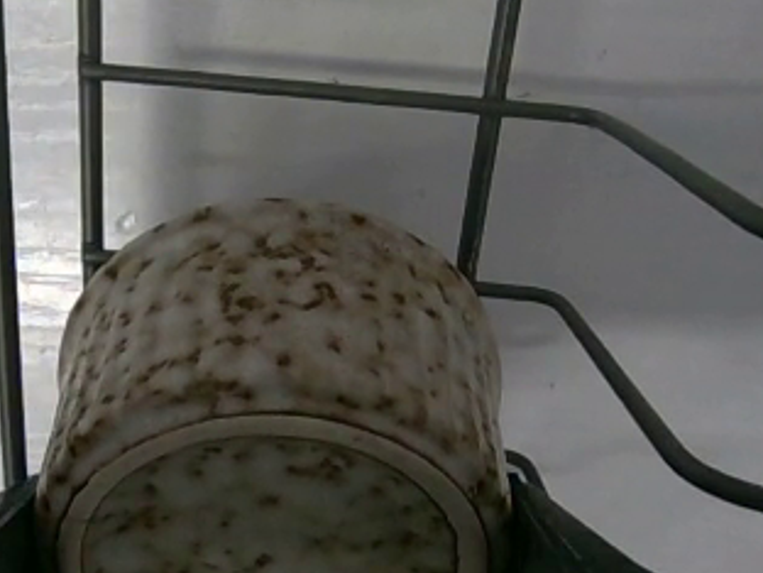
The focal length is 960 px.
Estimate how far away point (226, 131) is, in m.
0.17
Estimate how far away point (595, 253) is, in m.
0.18
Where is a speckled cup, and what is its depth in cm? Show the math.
Location: (272, 444)
Edge pixels: (47, 449), (502, 449)
Apparent span = 502 - 47 = 455 px
Real span ≈ 5.8 cm
Depth = focal length * real span / apparent span = 960 * 5.8 / 455 = 12.2 cm
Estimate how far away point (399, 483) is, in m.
0.12
